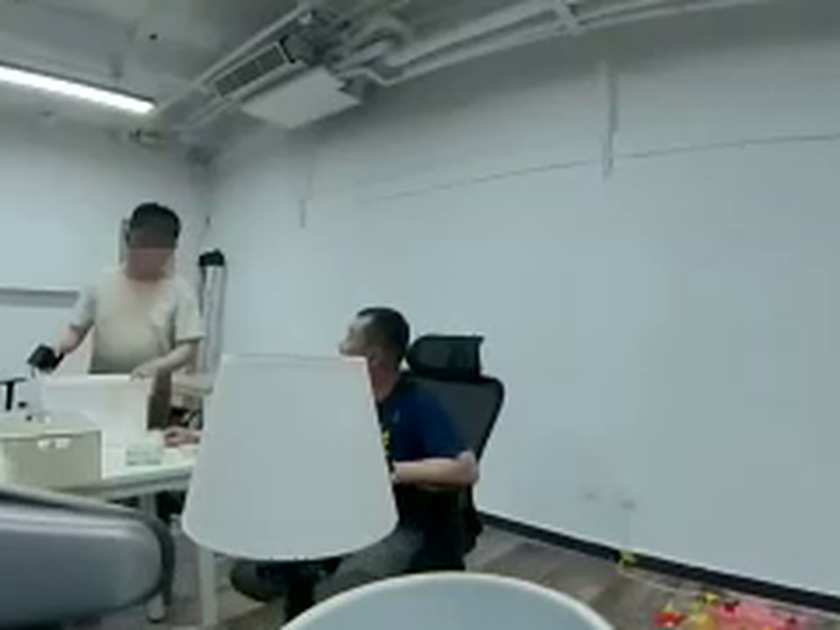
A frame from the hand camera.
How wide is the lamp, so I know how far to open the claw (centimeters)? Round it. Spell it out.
seventeen centimetres

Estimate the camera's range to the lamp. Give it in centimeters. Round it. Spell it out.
forty-four centimetres

